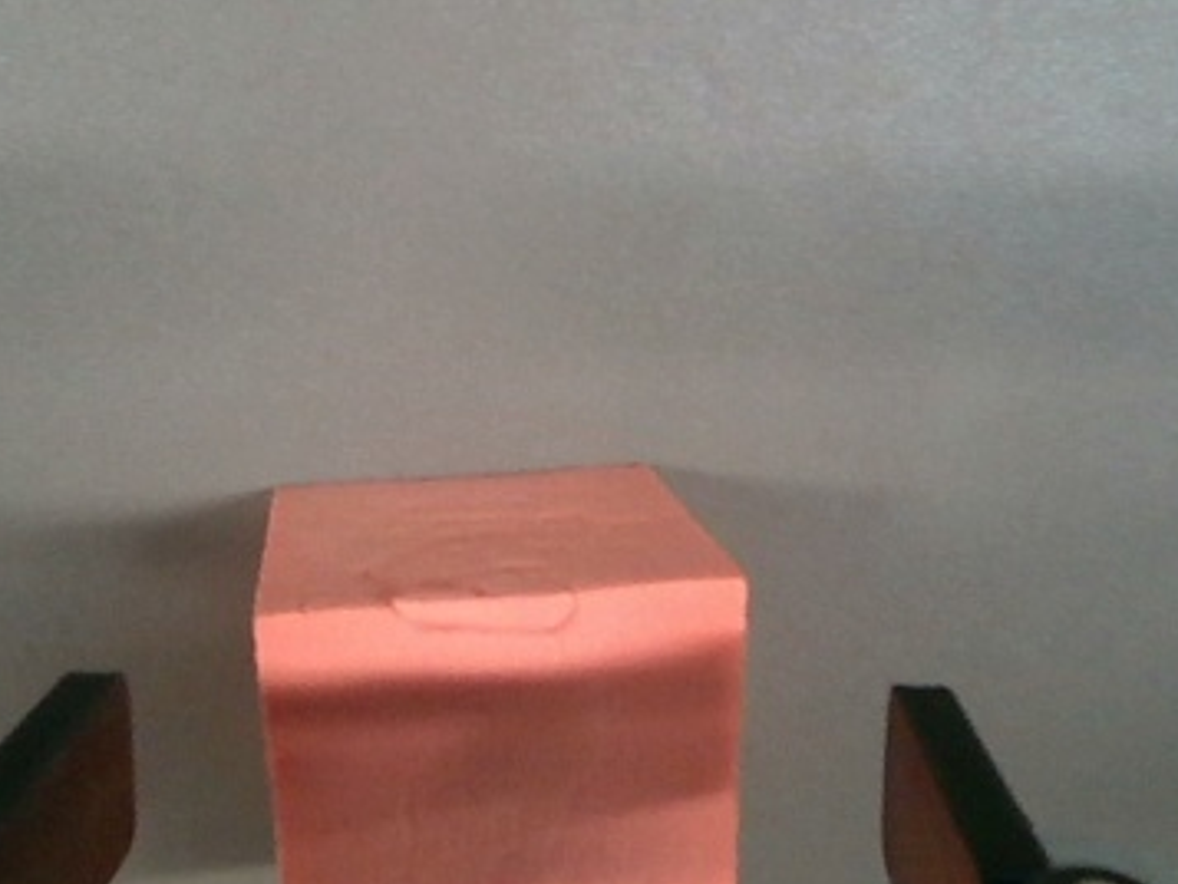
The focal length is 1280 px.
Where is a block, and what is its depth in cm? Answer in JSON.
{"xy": [496, 654], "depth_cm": 15.3}
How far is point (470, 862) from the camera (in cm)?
15.5
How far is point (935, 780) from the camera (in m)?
0.13
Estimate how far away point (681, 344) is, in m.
0.21
